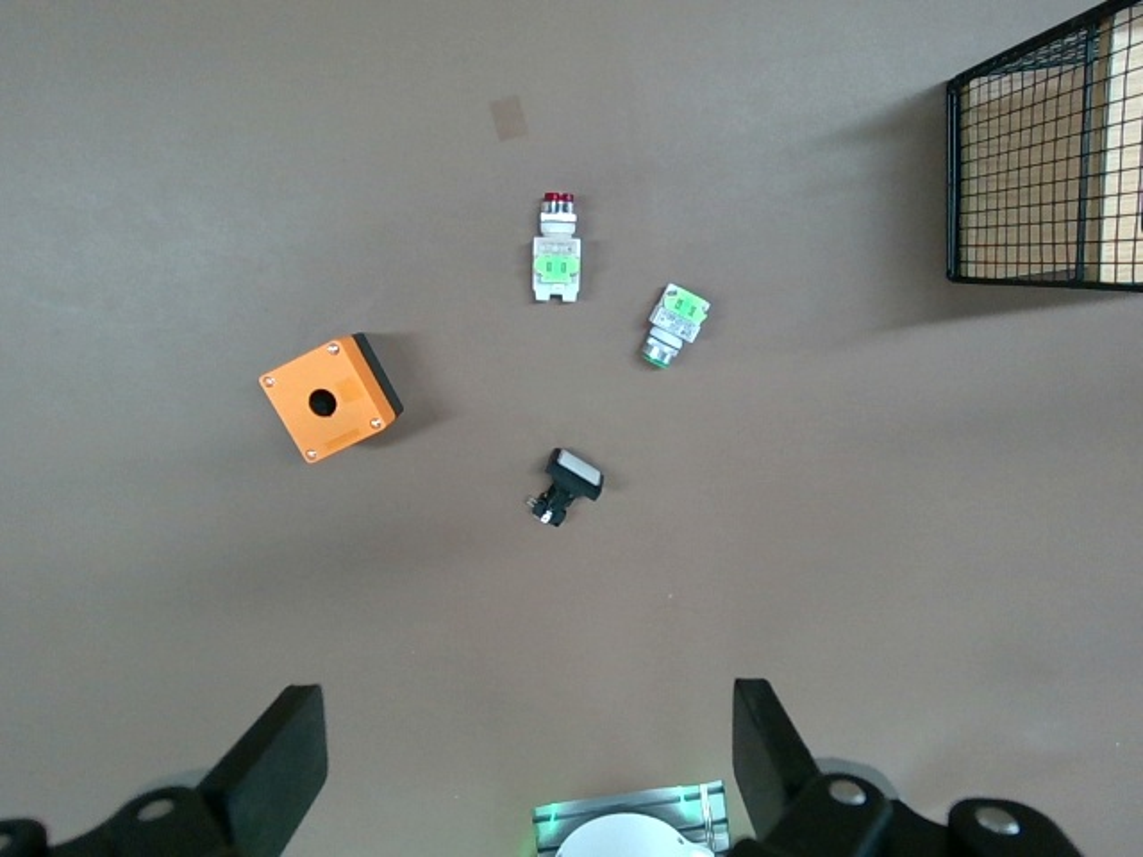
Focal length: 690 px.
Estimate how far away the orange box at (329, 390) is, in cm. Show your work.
Real size: about 7.6 cm
Endpoints: (309, 351), (355, 442)
Apparent size = sqrt((355 - 309)^2 + (442 - 351)^2) = 102 px
Depth = focal length * real size / apparent size = 690 * 7.6 / 102 = 51.4 cm
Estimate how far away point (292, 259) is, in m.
0.56
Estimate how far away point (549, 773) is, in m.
0.69
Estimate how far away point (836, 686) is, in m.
0.67
